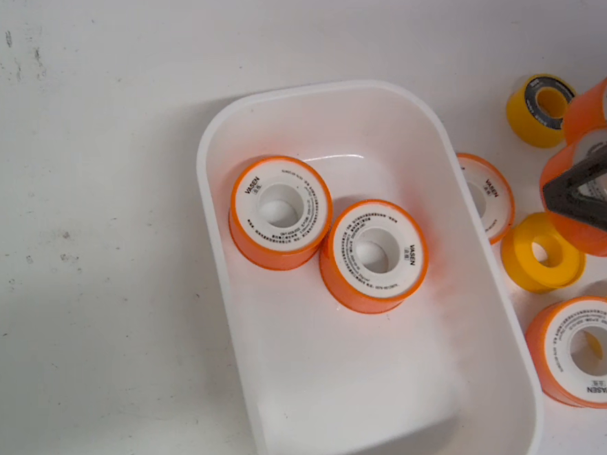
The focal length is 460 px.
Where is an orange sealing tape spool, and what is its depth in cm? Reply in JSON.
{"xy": [282, 196], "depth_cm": 32.6}
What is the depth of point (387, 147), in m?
0.342
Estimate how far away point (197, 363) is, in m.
0.303
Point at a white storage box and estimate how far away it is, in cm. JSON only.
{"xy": [392, 403], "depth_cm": 31.0}
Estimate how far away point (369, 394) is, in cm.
31.0
